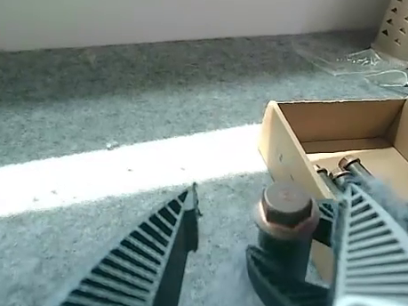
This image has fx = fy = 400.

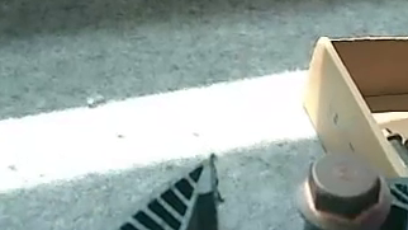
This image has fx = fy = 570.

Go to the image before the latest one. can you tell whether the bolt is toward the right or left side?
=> right
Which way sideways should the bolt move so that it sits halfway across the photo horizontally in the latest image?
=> left
